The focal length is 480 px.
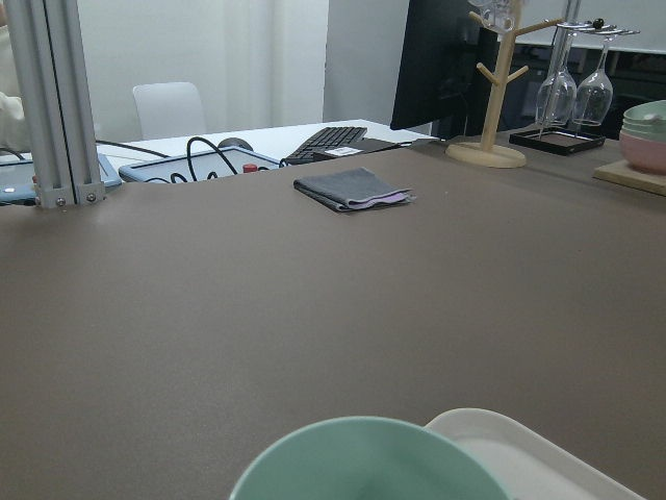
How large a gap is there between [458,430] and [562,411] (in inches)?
3.20

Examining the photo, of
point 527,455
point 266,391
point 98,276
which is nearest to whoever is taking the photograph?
point 527,455

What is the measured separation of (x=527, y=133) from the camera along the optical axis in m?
1.105

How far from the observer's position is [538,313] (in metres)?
0.412

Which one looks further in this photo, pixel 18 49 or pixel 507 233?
pixel 507 233

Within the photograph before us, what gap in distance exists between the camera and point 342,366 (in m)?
0.331

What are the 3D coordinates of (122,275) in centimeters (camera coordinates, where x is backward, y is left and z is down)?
(-42.4, 18.5, 2.0)

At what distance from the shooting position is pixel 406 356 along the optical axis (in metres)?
0.345

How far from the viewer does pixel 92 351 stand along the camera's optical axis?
12.88 inches

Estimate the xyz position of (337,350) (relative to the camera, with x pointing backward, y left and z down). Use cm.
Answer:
(-34.6, -0.3, 7.0)

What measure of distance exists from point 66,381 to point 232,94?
8.398 ft

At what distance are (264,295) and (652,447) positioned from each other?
287mm

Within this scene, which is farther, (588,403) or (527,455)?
(588,403)

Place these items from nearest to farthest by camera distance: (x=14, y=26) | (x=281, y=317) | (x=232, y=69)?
(x=281, y=317) → (x=14, y=26) → (x=232, y=69)

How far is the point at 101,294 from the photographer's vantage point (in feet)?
1.291

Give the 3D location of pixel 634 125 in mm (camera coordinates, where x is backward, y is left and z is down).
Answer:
(-801, -500, -212)

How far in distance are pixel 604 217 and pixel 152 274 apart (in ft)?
1.887

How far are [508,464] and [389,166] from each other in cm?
62.2

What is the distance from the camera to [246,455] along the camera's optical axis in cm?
25.8

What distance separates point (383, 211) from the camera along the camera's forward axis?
61.7 cm

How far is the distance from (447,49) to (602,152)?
1.316ft

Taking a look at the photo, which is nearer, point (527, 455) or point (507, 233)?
point (527, 455)

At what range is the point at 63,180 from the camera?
540 millimetres
